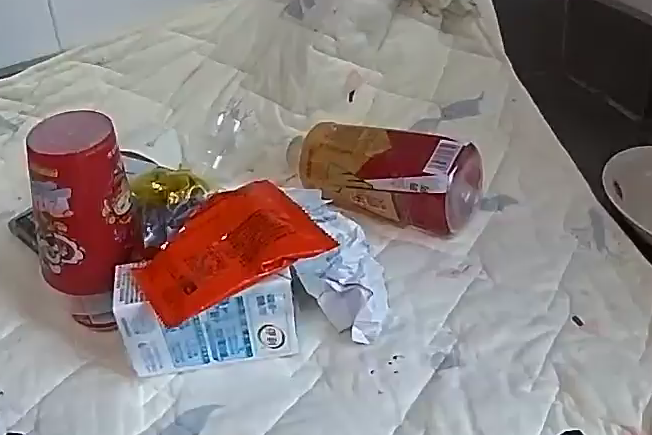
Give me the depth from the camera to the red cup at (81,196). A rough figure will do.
about 0.35 m

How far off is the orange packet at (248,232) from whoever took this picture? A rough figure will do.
about 0.37 m

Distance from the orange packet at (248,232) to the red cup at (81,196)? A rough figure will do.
about 0.10 m

